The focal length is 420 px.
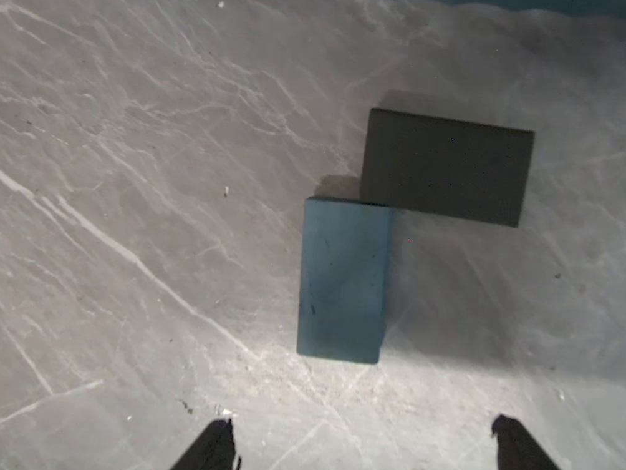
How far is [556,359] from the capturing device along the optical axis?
0.12 metres

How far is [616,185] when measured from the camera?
0.11 m

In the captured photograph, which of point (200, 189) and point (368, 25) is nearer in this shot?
point (368, 25)

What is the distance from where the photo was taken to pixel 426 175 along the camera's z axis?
0.11m

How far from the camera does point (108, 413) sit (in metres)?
0.16

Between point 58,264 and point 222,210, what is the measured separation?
0.206 feet

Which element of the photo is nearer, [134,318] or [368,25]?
[368,25]

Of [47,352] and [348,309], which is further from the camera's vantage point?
[47,352]

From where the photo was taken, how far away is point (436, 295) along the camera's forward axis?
12.5cm

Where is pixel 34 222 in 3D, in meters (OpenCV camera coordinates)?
(-0.093, -0.005, 0.155)

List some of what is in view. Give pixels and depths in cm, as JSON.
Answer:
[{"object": "dark eraser", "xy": [447, 166], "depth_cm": 10.9}, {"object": "blue eraser", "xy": [344, 279], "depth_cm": 12.1}, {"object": "table", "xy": [38, 163], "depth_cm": 15.1}]

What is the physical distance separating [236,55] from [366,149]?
0.162 ft

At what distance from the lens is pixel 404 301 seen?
12.8cm

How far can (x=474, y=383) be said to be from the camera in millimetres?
127

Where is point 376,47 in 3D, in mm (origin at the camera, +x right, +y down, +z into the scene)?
(19, -51, 117)

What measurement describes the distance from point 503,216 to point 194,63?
0.10 metres

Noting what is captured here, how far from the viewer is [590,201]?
109mm

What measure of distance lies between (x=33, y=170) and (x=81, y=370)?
0.217ft
